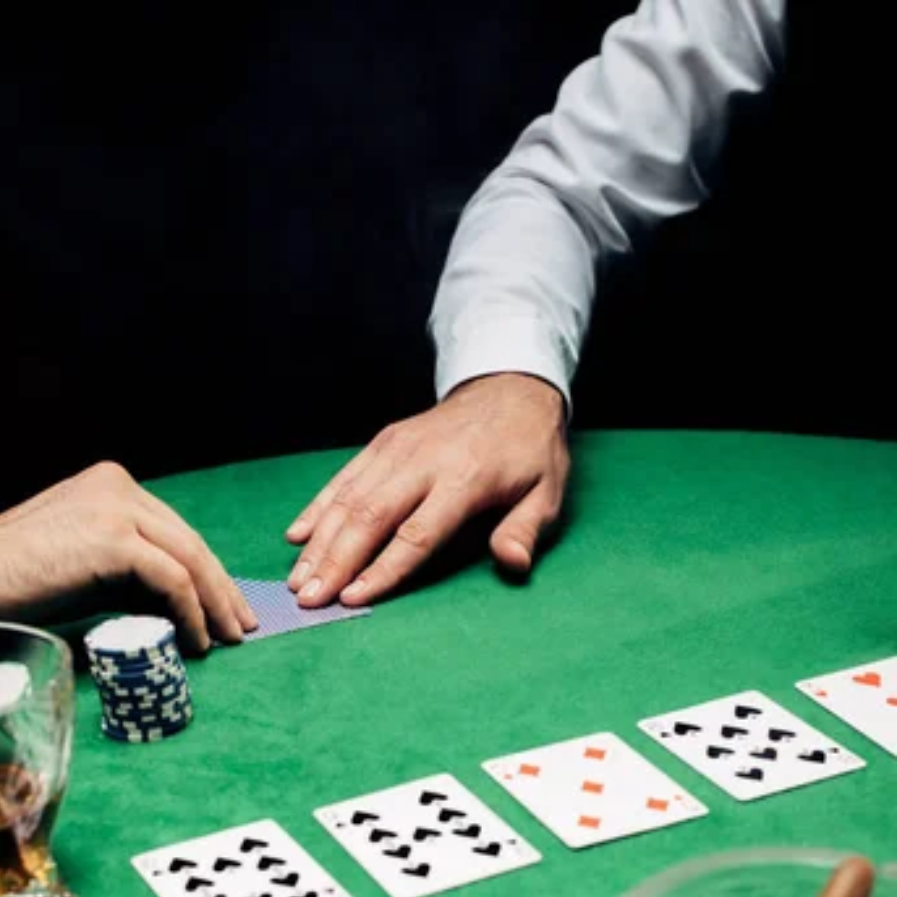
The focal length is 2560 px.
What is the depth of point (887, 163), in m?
1.837
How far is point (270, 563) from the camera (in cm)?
126.2
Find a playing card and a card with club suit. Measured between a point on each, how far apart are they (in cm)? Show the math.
Playing card: pixel (241, 887), depth: about 95.5 cm
Card with club suit: pixel (751, 746), depth: about 103.0 cm
Offset in the image plane: about 20.8 cm
Depth offset = 103.0 - 95.5 = 7.5 cm
Total distance = sqrt(offset in the image plane^2 + depth offset^2) = sqrt(20.8^2 + 7.5^2) = 22.1 cm
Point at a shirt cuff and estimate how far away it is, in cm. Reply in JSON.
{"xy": [506, 354], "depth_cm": 138.1}
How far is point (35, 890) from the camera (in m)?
0.958
